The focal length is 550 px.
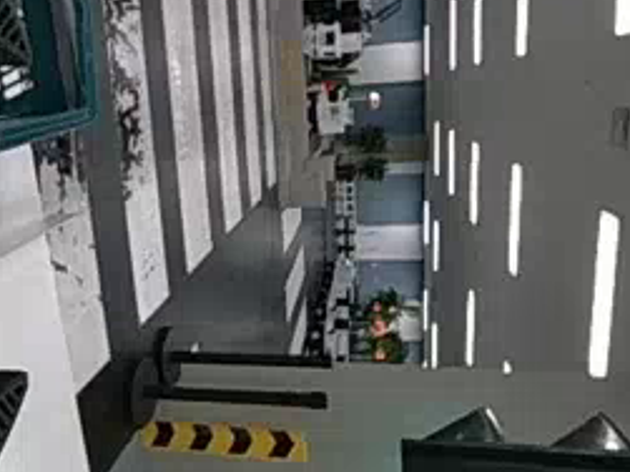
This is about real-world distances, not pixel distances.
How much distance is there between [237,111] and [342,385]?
2559 millimetres

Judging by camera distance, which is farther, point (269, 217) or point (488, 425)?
point (269, 217)

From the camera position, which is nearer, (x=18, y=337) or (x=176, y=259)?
(x=18, y=337)

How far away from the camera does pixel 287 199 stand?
676.3 cm

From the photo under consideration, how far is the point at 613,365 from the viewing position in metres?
4.01

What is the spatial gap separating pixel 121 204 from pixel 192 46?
146.9 centimetres

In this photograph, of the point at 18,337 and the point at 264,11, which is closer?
the point at 18,337

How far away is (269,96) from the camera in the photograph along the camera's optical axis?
240.58 inches

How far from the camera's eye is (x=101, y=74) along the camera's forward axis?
7.083 feet

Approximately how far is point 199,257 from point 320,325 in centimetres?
643.1

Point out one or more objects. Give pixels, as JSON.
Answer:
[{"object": "crate", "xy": [76, 33]}]

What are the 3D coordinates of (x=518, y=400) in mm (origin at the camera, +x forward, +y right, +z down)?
(2833, 964, 794)

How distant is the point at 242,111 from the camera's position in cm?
470.0

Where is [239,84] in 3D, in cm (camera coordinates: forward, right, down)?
(463.7, -65.9, -132.0)

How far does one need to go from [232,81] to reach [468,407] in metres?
2.98

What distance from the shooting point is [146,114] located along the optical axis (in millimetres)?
2621

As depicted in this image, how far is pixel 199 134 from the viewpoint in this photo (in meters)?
3.50

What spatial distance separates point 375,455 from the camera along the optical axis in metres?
2.46
